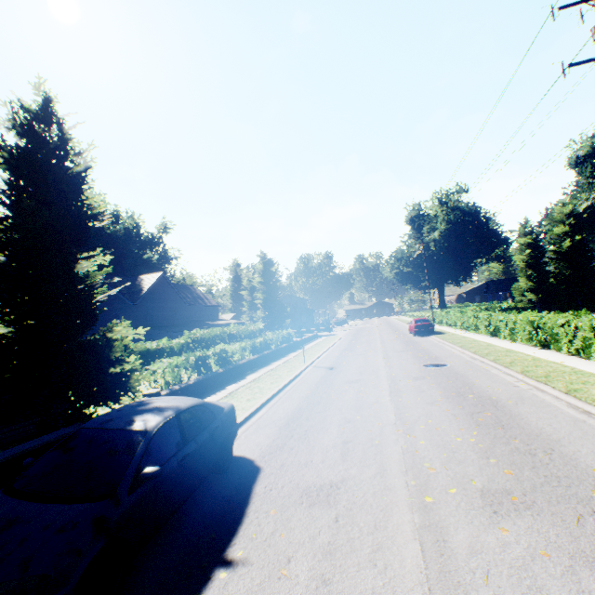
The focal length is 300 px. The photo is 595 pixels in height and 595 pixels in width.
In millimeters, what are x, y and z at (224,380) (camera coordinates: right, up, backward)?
(-3668, -4182, -14953)

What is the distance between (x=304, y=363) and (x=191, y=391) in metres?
7.73

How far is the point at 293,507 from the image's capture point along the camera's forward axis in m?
4.67

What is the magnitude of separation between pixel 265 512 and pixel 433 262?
54.5 metres

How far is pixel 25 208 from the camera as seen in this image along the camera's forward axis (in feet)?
27.6

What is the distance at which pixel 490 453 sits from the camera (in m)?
5.63

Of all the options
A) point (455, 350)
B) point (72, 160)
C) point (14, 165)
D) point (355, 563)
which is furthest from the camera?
point (455, 350)

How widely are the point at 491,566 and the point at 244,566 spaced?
9.25ft

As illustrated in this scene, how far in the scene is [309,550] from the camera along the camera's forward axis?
12.3ft

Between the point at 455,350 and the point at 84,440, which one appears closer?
the point at 84,440

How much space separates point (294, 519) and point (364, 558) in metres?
1.20

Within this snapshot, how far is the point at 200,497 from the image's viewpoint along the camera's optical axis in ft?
17.2

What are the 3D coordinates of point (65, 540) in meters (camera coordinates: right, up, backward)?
(-2.36, -2.47, -3.03)

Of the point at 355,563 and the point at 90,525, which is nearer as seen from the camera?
the point at 90,525

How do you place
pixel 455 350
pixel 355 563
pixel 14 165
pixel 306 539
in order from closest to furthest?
pixel 355 563 → pixel 306 539 → pixel 14 165 → pixel 455 350

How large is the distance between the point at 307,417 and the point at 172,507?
16.0ft

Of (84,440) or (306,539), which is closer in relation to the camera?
(306,539)

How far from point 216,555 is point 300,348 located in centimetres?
2463

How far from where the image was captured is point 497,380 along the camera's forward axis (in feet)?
34.3

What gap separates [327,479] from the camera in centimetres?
536

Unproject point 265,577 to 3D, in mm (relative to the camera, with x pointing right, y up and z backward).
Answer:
(-370, -3237, -3436)

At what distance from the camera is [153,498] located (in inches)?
157

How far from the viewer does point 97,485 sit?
145 inches
